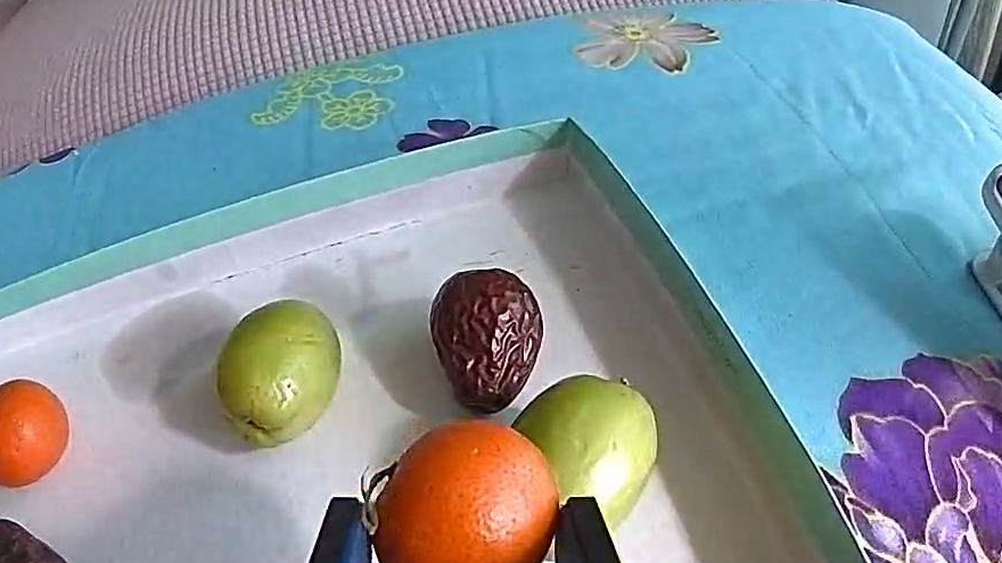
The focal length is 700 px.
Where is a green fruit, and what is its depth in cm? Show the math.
Position in the image: (278, 364)
Edge pixels: (230, 420), (329, 321)
Apparent size = √((329 - 230)² + (420 - 321)²) = 140 px
Actual size ≈ 4.2 cm
Depth = focal length · actual size / apparent size = 700 · 4.2 / 140 = 21.0 cm
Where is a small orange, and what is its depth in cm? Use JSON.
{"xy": [18, 431], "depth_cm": 19.9}
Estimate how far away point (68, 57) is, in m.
0.443
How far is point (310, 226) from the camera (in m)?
0.268
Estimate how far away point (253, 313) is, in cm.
20.9
